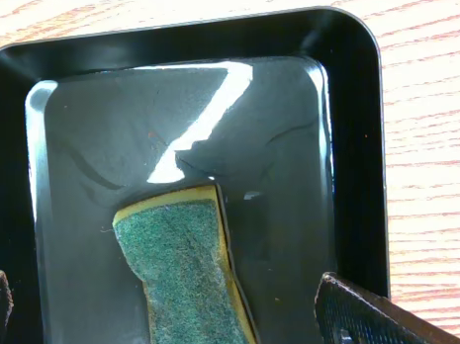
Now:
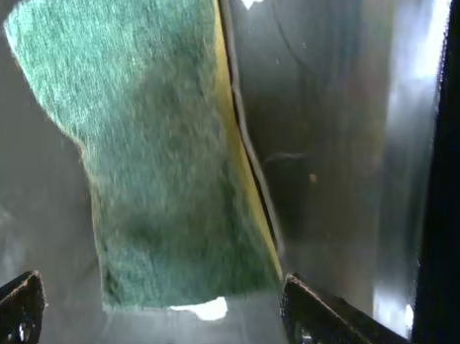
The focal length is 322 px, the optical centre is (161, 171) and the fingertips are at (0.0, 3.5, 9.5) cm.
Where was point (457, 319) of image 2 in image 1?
out of view
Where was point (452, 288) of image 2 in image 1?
out of view
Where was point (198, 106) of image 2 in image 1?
[210, 266]
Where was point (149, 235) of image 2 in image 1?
[185, 338]
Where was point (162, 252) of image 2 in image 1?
out of view
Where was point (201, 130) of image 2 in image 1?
[211, 278]
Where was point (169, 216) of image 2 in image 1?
[196, 328]
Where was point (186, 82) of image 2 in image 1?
[204, 255]
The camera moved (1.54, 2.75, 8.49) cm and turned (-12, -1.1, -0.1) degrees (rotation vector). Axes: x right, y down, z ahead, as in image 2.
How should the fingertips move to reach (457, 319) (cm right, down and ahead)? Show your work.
Match in image 1: out of view, so can't triangulate
Estimated depth ≈ 9.9 cm
Right of the camera = (x - centre x) · depth / focal length = (457 - 161) · 9.9 / 322 = 9.1 cm
Down from the camera = (y - centre y) · depth / focal length = (319 - 171) · 9.9 / 322 = 4.6 cm
Offset = (right, down, depth) - fingertips = (9.1, 4.6, 9.9) - (0.0, 3.5, 9.5) = (9.1, 1.1, 0.4) cm
Would the fingertips close on that exact spot? no
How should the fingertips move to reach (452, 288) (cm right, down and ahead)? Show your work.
Match in image 1: out of view, so can't triangulate
Estimated depth ≈ 9.9 cm
Right of the camera = (x - centre x) · depth / focal length = (452 - 161) · 9.9 / 322 = 8.9 cm
Down from the camera = (y - centre y) · depth / focal length = (288 - 171) · 9.9 / 322 = 3.6 cm
Offset = (right, down, depth) - fingertips = (8.9, 3.6, 9.9) - (0.0, 3.5, 9.5) = (8.9, 0.1, 0.4) cm
Would the fingertips close on that exact spot? no
